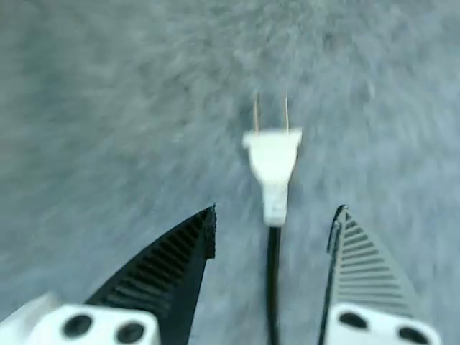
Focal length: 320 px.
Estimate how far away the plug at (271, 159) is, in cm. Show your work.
True size: about 2.1 cm
Endpoints: (249, 155), (295, 164)
Apparent size = sqrt((295 - 249)^2 + (164 - 155)^2) = 47 px
Distance from the camera = focal length * true size / apparent size = 320 * 2.1 / 47 = 14.3 cm
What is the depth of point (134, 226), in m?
0.173
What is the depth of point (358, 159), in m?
0.142
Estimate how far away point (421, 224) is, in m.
0.139
